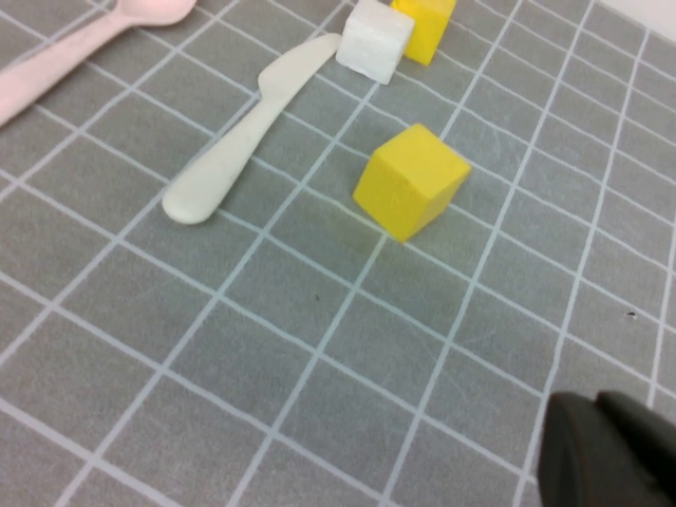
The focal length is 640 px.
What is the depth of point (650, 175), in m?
0.399
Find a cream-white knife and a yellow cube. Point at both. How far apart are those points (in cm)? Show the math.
Cream-white knife: at (201, 187), depth ≈ 28.5 cm
Yellow cube: at (412, 179), depth ≈ 28.9 cm
Difference in the image plane ≈ 9.5 cm
Depth difference = 28.9 - 28.5 = 0.4 cm
Distance = √(difference in the image plane² + depth difference²) = √(9.5² + 0.4²) = 9.5 cm
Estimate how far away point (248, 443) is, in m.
0.239
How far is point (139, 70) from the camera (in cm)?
32.8
